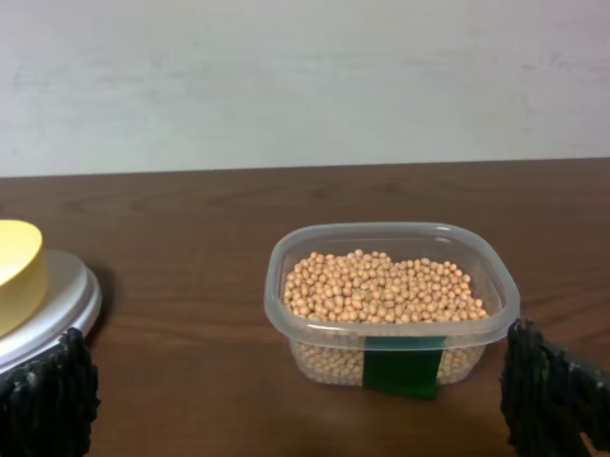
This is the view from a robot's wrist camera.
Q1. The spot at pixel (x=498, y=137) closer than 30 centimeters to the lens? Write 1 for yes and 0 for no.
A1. 0

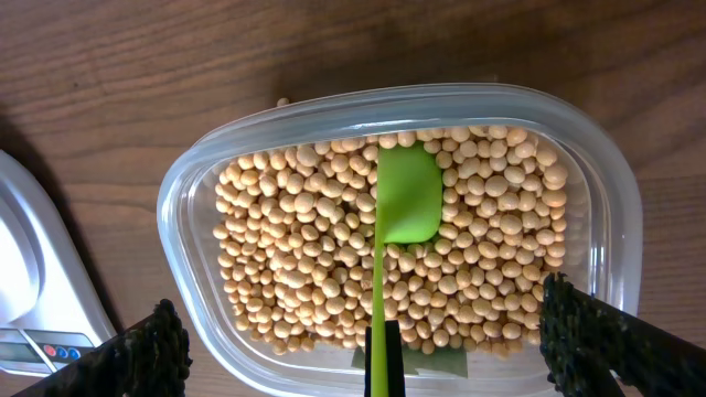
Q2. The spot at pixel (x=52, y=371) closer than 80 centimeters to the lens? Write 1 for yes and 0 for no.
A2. 1

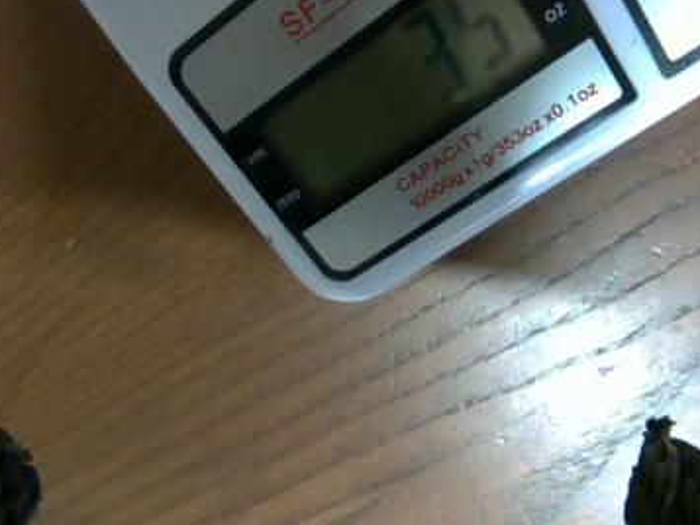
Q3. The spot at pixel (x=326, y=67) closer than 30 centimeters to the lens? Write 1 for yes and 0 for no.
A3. 1

